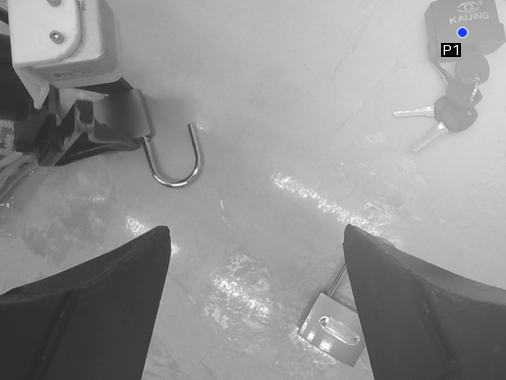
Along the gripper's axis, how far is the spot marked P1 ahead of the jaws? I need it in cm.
19 cm
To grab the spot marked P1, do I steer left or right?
Right
